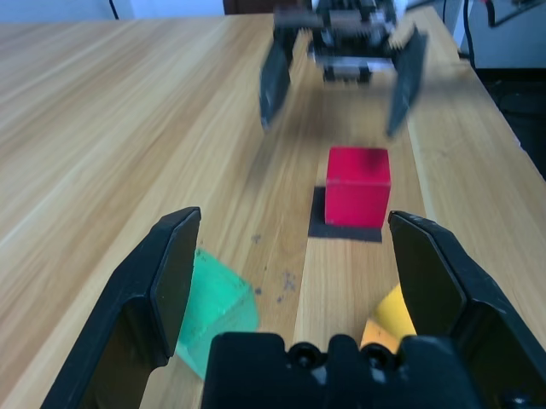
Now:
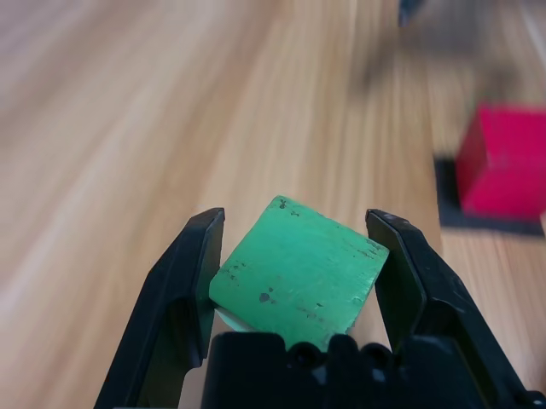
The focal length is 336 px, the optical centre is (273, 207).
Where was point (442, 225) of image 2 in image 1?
[309, 236]
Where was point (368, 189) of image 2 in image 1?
[260, 211]
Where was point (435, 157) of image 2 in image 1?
[315, 187]
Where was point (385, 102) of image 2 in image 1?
[287, 150]
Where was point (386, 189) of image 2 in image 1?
[273, 211]
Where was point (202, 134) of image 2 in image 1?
[141, 174]
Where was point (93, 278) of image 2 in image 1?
[30, 279]
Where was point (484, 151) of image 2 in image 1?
[327, 176]
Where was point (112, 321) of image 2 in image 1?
[39, 310]
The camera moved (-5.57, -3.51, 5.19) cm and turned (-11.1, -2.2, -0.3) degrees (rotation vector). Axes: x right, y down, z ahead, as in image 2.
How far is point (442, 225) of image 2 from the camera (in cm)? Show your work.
Same point in image 1: (309, 236)
Lens distortion: small
Corrected for the turn = (309, 236) rotated by (11.1, 2.2, 0.3) degrees = (322, 171)
Parallax in x = 322 − 442 = -120 px
Pixels from centre = 322 − 273 = 49 px
Depth = (focal length × move right − pixels from centre × move ahead) / parallax = (336 × (-5.57) − 49 × 5.19) / (-120) = (-1871.52 − 254.31) / (-120) = -2125.83 / (-120) = 17.7 cm
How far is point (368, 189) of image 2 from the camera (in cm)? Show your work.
Same point in image 1: (260, 211)
Lens distortion: small
Corrected for the turn = (260, 211) rotated by (11.1, 2.2, 0.3) degrees = (273, 145)
Parallax in x = 273 − 368 = -95 px
Pixels from centre = 273 − 273 = 0 px
Depth = (focal length × move right − pixels from centre × move ahead) / parallax = (336 × (-5.57) − 0 × 5.19) / (-95) = (-1871.52 − 0) / (-95) = -1871.52 / (-95) = 19.7 cm
